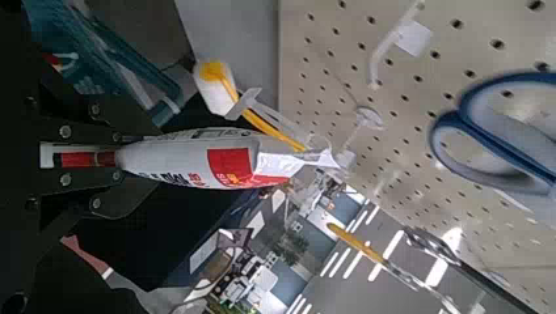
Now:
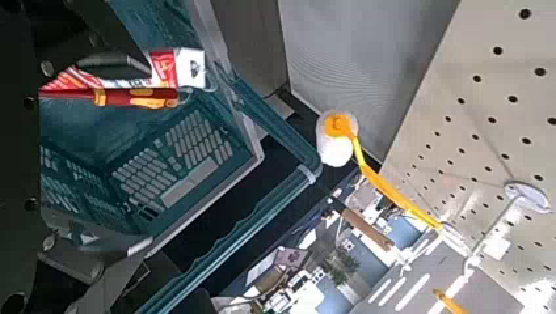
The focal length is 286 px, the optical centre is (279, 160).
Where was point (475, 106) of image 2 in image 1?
[317, 43]
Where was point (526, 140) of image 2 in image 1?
[354, 67]
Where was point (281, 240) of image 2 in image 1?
[220, 221]
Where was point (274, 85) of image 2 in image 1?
[178, 55]
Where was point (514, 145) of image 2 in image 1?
[349, 74]
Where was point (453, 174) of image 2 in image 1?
[324, 113]
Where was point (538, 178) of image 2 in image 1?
[370, 100]
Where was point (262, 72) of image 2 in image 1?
[160, 40]
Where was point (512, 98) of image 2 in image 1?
[335, 31]
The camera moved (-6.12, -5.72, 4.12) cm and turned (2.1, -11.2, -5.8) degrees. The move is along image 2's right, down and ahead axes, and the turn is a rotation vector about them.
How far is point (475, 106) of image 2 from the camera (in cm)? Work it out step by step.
Match in image 1: (317, 43)
Lens distortion: small
With the camera's turn undone = (317, 43) rotated by (-2.1, 11.2, 5.8) degrees = (387, 57)
Parallax in x = 387 - 475 = -88 px
Pixels from centre = 387 - 279 = 108 px
Depth = (focal length * move right - pixels from centre * move ahead) / parallax = (286 * (-6.12) - 108 * 4.12) / (-88) = (-1750.32 - 444.96) / (-88) = -2195.28 / (-88) = 24.9 cm
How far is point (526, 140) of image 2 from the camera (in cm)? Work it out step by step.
Match in image 1: (354, 67)
Lens distortion: small
With the camera's turn undone = (354, 67) rotated by (-2.1, 11.2, 5.8) degrees = (426, 83)
Parallax in x = 426 - 526 = -100 px
Pixels from centre = 426 - 279 = 147 px
Depth = (focal length * move right - pixels from centre * move ahead) / parallax = (286 * (-6.12) - 147 * 4.12) / (-100) = (-1750.32 - 605.64) / (-100) = -2355.96 / (-100) = 23.6 cm
